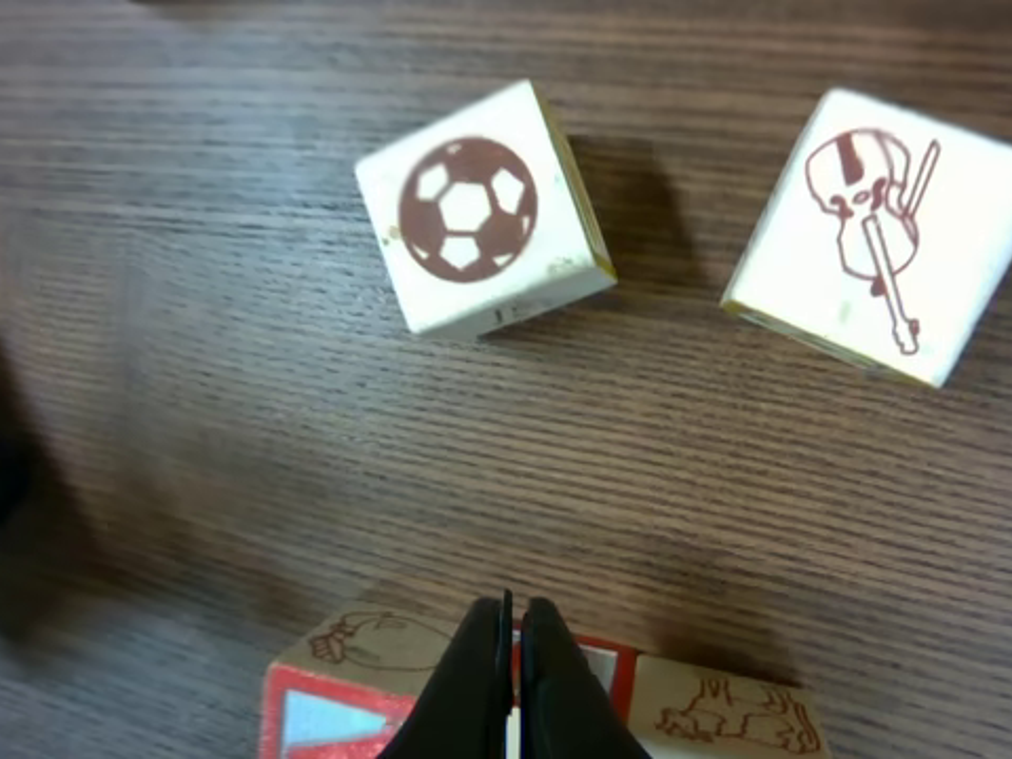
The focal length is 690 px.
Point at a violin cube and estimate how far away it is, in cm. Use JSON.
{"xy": [907, 199], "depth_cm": 8.5}
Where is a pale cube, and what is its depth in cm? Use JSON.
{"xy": [471, 188], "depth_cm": 10.0}
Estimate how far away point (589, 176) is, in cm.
12.5
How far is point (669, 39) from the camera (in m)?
0.120
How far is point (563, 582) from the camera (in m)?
0.131
